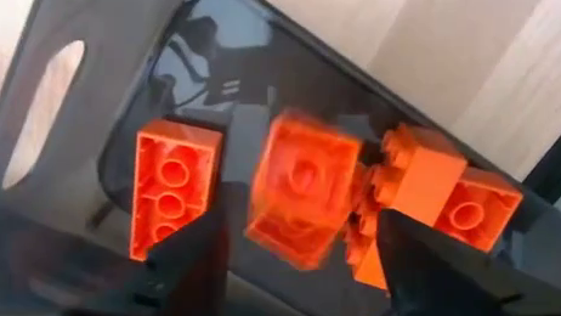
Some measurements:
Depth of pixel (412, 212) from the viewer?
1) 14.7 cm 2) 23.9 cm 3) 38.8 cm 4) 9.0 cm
1) 14.7 cm
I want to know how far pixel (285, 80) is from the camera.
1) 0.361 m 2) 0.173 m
2) 0.173 m
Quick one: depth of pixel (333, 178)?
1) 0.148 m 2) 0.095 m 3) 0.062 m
1) 0.148 m
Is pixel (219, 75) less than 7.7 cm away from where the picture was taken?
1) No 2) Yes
1) No
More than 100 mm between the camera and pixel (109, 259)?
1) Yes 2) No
1) Yes
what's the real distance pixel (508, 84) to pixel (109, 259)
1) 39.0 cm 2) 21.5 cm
2) 21.5 cm
